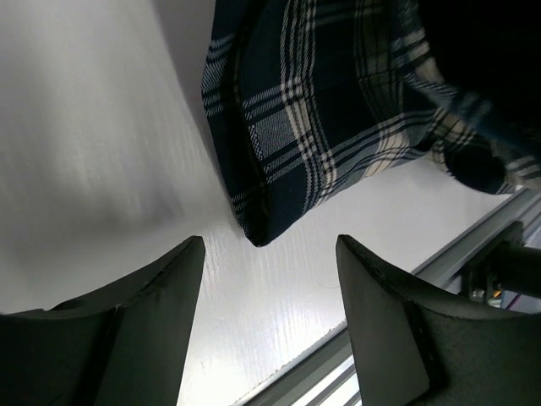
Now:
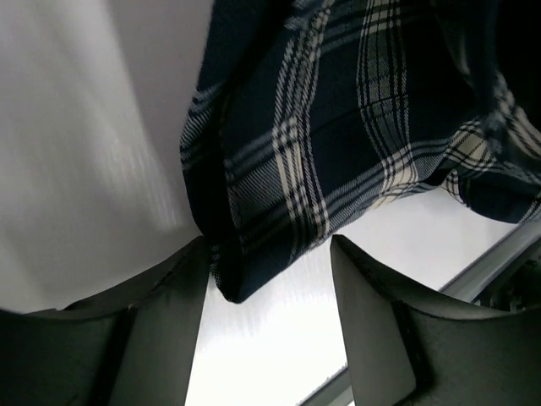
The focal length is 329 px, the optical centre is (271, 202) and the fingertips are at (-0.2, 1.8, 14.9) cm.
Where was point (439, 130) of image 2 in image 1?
[429, 102]
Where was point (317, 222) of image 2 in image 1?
[325, 168]
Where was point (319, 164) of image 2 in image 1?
[324, 120]
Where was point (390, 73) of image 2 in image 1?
[388, 50]
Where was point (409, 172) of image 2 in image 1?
[401, 138]
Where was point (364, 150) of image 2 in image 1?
[363, 113]
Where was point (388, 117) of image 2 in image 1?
[384, 88]
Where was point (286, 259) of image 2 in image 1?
[303, 200]
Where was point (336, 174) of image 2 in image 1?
[339, 130]
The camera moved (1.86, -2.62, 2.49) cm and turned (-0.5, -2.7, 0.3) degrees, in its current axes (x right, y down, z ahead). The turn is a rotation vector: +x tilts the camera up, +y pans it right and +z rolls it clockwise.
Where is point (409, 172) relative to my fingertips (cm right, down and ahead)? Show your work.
Match in image 1: (401, 138)
Lens distortion: small
Corrected for the turn = (401, 138) rotated by (0.5, 2.7, -0.3) degrees = (419, 133)
Parallax in y = 133 − 172 = -39 px
Pixels from centre = 133 − 202 = -69 px
Depth = (focal length × move down − pixels from centre × move ahead) / parallax = (329 × (-2.62) − (-69) × 2.49) / (-39) = (-861.98 − (-171.81)) / (-39) = -690.17 / (-39) = 17.7 cm
Right of the camera = (x − centre x) × depth / focal length = (409 − 271) × 17.7 / 329 = 7.4 cm
Down from the camera = (y − centre y) × depth / focal length = (172 − 202) × 17.7 / 329 = -1.6 cm
Offset = (right, down, depth) − fingertips = (7.4, -1.6, 17.7) − (-0.2, 1.8, 14.9) = (7.6, -3.4, 2.8) cm
Between the fingers? no
